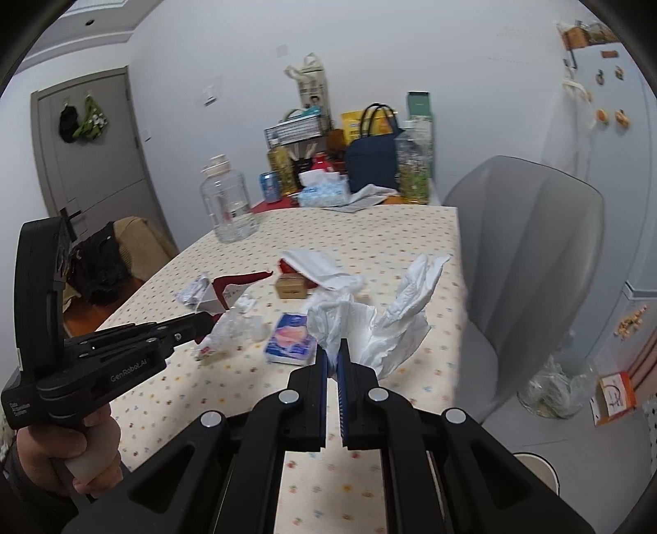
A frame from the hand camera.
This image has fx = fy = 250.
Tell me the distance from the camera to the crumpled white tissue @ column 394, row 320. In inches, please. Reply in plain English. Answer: 4.8 in.
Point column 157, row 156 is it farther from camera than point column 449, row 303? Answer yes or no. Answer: Yes.
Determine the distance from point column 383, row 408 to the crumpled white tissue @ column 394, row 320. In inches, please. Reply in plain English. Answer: approx 2.2 in
